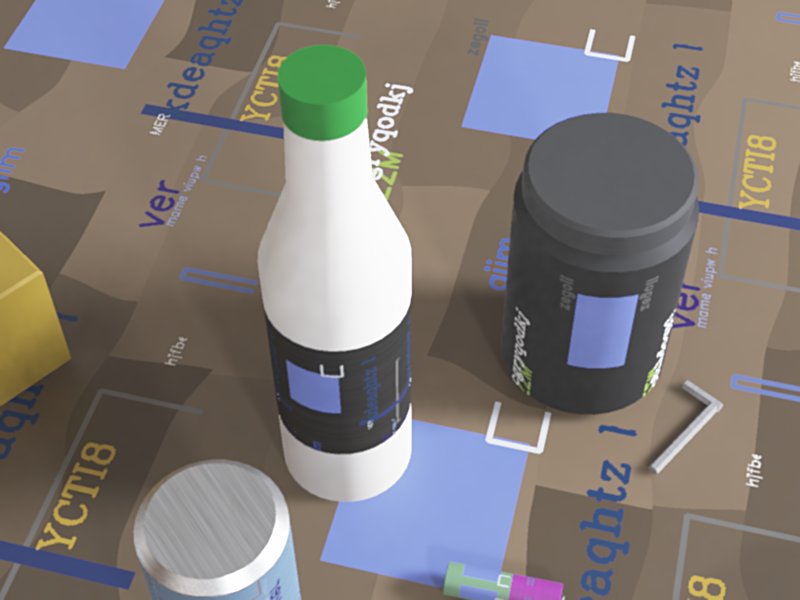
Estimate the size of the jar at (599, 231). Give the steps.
Physical size ~ 14.4 cm
Edges: (556, 408), (628, 115)
Size in the image = sqrt((628 - 556)**2 + (408 - 115)**2) = 302 px
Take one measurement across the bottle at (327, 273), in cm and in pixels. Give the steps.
Physical size ~ 5.8 cm
Edges: (259, 273), (410, 273)
Size in the image = 410 - 259 = 151 px
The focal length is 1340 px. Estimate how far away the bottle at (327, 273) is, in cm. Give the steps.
Depth = focal length * physical size / size in the image = 1340 * 5.8 / 151 = 51.5 cm
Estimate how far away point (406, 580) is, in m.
0.588
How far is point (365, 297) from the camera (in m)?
0.506
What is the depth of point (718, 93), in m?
0.784
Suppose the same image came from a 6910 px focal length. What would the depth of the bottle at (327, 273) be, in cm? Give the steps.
Depth = focal length * physical size / size in the image = 6910 * 5.8 / 151 = 265.4 cm
